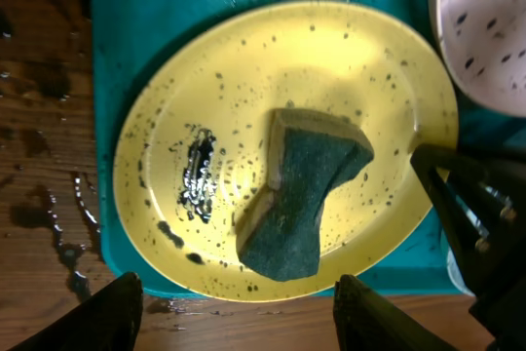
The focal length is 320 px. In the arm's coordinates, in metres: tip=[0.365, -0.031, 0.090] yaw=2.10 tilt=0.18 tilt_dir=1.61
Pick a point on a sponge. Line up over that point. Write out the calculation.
Sponge: pixel (320, 151)
Where the gripper would land: (210, 154)
Offset right in the image ≈ 0.050 m
Offset up in the image ≈ 0.012 m
Image right, in the arm's axes = (cos(yaw), sin(yaw)) = (cos(2.10), sin(2.10)) = (-0.505, 0.863)
Image up, in the arm's axes = (-sin(yaw), cos(yaw)) = (-0.863, -0.505)
Move = offset right × image right + offset up × image up = 0.050 × (-0.505, 0.863) + 0.012 × (-0.863, -0.505) = (-0.036, 0.037) m
New position = tip + move = (0.365, -0.031) + (-0.036, 0.037) = (0.329, 0.006) m
Length of the move = √((-0.036)² + 0.037²) = 0.052 m
Lined up to begin with (within 0.02 m)? 0.052 ≥ 0.02, so no
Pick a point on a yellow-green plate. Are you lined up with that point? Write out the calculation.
Yellow-green plate: pixel (329, 58)
Where the gripper would land: (210, 154)
Offset right in the image ≈ 0.058 m
Offset up in the image ≈ 0.050 m
Image right, in the arm's axes = (cos(yaw), sin(yaw)) = (cos(2.10), sin(2.10)) = (-0.505, 0.863)
Image up, in the arm's axes = (-sin(yaw), cos(yaw)) = (-0.863, -0.505)
Move = offset right × image right + offset up × image up = 0.058 × (-0.505, 0.863) + 0.050 × (-0.863, -0.505) = (-0.072, 0.025) m
New position = tip + move = (0.365, -0.031) + (-0.072, 0.025) = (0.293, -0.006) m
Length of the move = √((-0.072)² + 0.025²) = 0.076 m
Lined up (within 0.02 m)? 0.076 ≥ 0.02, so no
